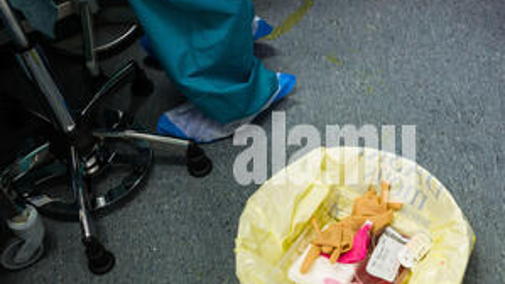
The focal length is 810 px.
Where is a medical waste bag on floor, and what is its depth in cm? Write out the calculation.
Location: (360, 274)
Endpoints: (237, 264), (472, 249)
Size in pixels = √((472 − 237)² + (264 − 249)²) = 235 px
Physical size ≈ 41.0 cm
Distance = focal length × physical size / size in pixels = 810 × 41.0 / 235 = 141.3 cm
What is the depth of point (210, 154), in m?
1.642
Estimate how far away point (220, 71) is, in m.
1.570
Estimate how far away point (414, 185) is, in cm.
144.0
